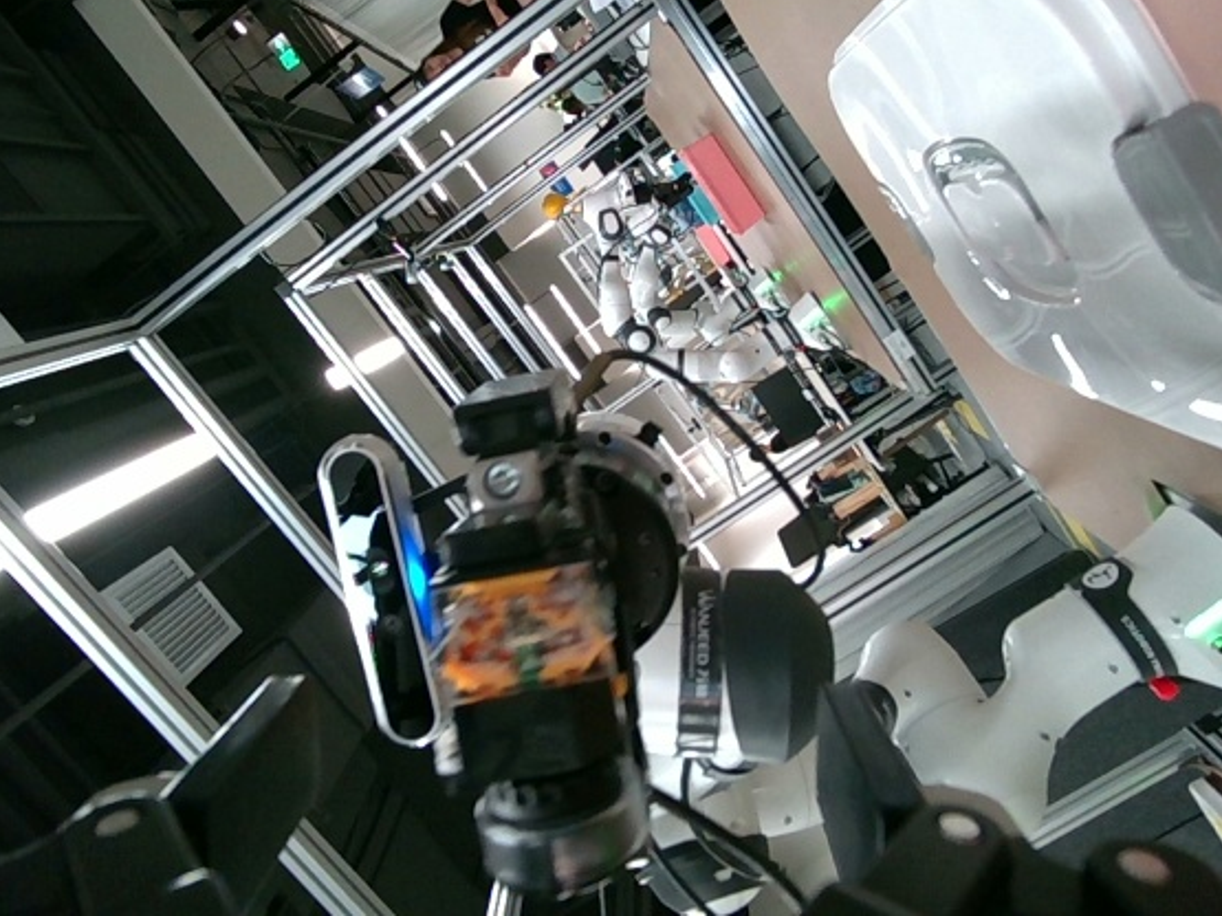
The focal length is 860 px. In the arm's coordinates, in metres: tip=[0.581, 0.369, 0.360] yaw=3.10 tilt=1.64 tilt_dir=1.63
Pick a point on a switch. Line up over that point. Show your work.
Switch: at (514, 641)
Going straight down, the gripper lands: right of the image
Gap right in the image ≈ 0.024 m (measured parallel to the ground, though from here the point appears left of the landing spot)
Gap up in the image ≈ -0.108 m
Image right, in the arm's axes = (cos(yaw), sin(yaw)) = (cos(3.10), sin(3.10)) = (-0.999, 0.042)
Image up, in the arm's axes = (-sin(yaw), cos(yaw)) = (-0.042, -0.999)
Move = gap right * image right + gap up * image up = 0.024 * (-0.999, 0.042) + (-0.108) * (-0.042, -0.999) = (-0.019, 0.109) m
Goal = tip + move = (0.581, 0.369) + (-0.019, 0.109) = (0.562, 0.478) m
Length of the move = sqrt((-0.019)^2 + 0.109^2) = 0.111 m
Lined up already (within 0.02 m)? 0.111 >= 0.02, so no
